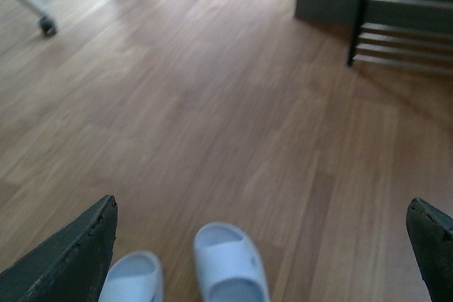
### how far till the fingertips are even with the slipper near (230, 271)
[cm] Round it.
Counting only the direction the gripper points, the slipper near (230, 271) is ahead of the jaw tips by 26 centimetres.

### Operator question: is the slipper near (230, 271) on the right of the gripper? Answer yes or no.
No.

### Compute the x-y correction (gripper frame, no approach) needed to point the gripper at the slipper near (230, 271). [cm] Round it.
The alignment correction needed for the slipper near (230, 271) in the gripper frame is 1 centimetre left and 36 centimetres down.

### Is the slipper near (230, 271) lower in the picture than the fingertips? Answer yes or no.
Yes.

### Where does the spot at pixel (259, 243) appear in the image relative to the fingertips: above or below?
The spot at pixel (259, 243) appears below the fingertips in the image.

